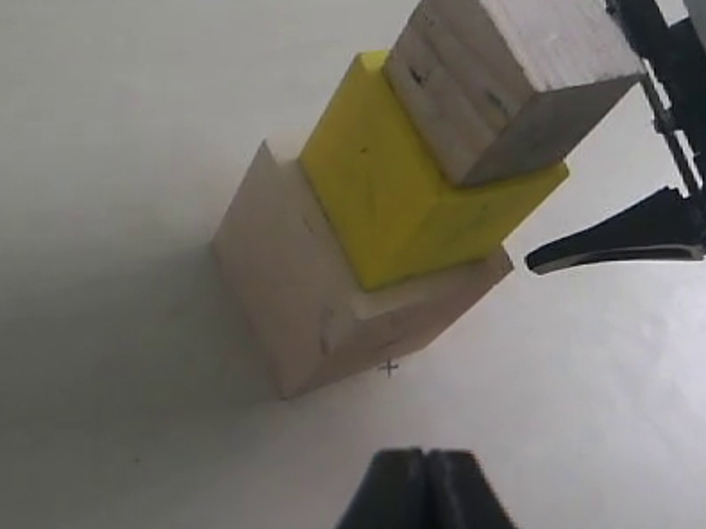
<question>Between the surface at (663, 67) and the surface at (281, 487), which is at greater depth?</question>
<answer>The surface at (281, 487), I'd say.</answer>
<question>What depth would a depth sensor at the camera report for the surface at (340, 236)?</question>
<answer>Roughly 32.1 cm.</answer>
<question>Give me the direct distance from the surface at (696, 33) to the surface at (497, 320).</question>
<answer>Estimated: 19.4 cm.</answer>
<question>Can you tell how far the surface at (696, 33) is from the camera?</question>
<answer>Somewhere near 27.8 cm.</answer>
<question>Give the 3D distance separating the surface at (45, 93) and the surface at (454, 292).</question>
<answer>~20.4 cm</answer>
